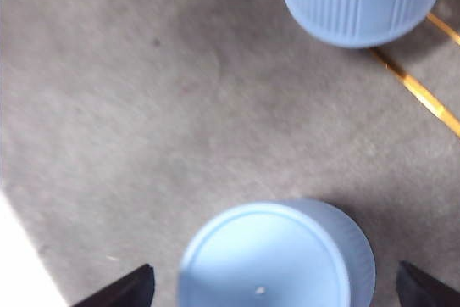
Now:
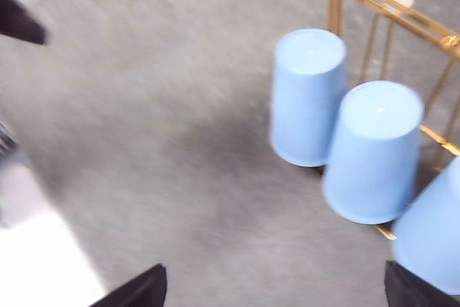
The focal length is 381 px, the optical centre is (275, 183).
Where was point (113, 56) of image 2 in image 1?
out of view
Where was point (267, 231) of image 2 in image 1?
[276, 160]
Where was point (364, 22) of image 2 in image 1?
out of view
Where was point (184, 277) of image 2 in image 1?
[149, 235]
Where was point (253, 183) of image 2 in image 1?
[252, 72]
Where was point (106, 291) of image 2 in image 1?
[39, 252]
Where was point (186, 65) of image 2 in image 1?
out of view
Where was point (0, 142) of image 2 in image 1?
out of view
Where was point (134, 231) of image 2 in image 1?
[68, 157]
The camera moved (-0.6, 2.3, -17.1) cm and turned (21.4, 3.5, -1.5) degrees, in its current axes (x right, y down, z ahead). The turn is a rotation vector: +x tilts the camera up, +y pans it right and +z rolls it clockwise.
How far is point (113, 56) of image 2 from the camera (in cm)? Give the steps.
In image 1: out of view, so can't triangulate
Depth by eye ≈ 56.8 cm
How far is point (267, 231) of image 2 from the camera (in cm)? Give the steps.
In image 1: (276, 160)
Lens distortion: small
Corrected for the turn = (276, 160) rotated by (-21.4, -3.5, 1.5) degrees = (251, 306)
Parallax in y = 306 − 231 = 75 px
Pixels from centre = 306 − 183 = 123 px
Depth = (focal length × move down − pixels from centre × move ahead) ÷ parallax = (381 × 2.3 − 123 × (-17.1)) ÷ 75 = (876.3 − (-2103.3)) ÷ 75 = 2979.6 ÷ 75 = 39.7 cm
